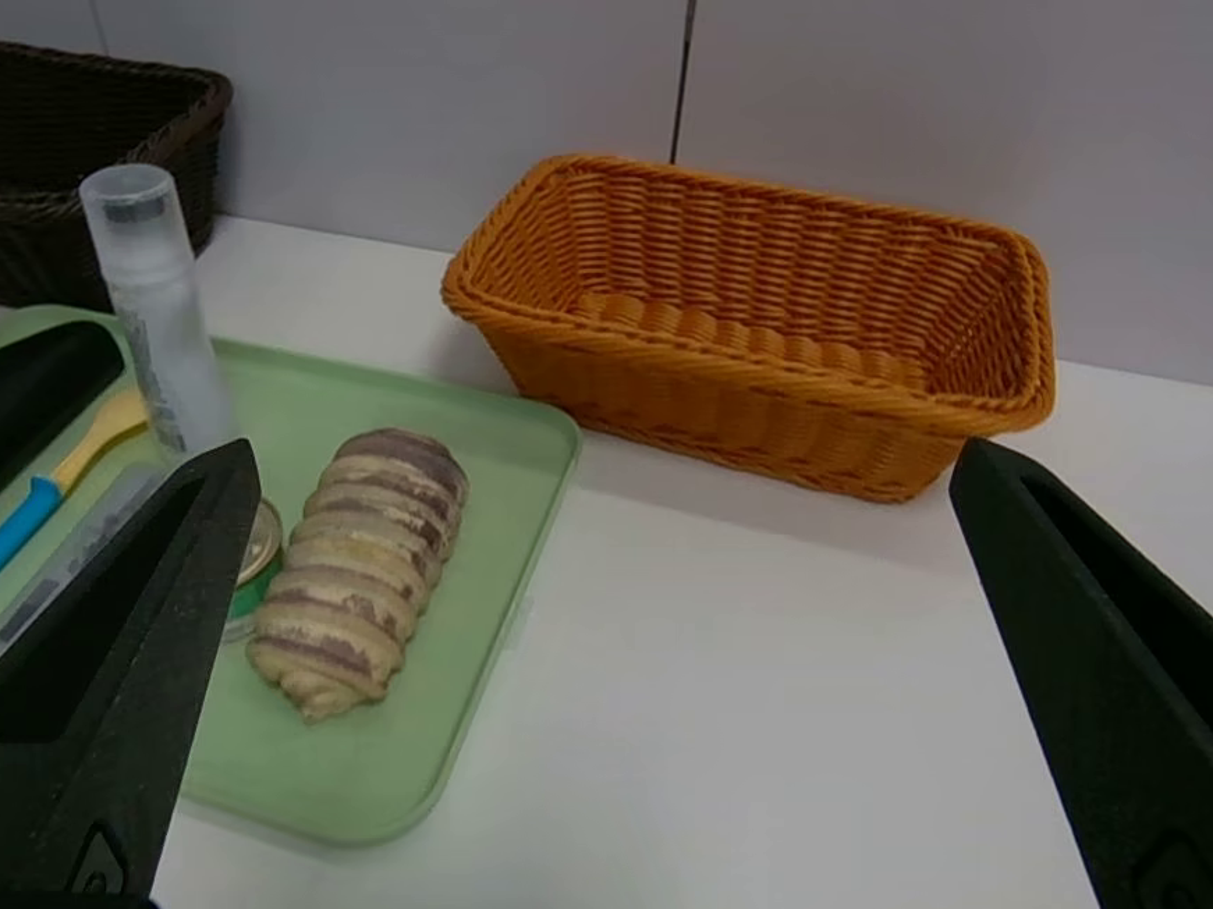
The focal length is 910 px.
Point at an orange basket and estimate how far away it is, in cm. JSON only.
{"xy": [762, 329], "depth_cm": 57.5}
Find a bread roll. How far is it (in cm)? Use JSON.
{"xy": [360, 564], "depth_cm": 37.5}
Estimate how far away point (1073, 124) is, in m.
0.476
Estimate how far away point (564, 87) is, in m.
0.540
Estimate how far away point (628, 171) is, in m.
0.548
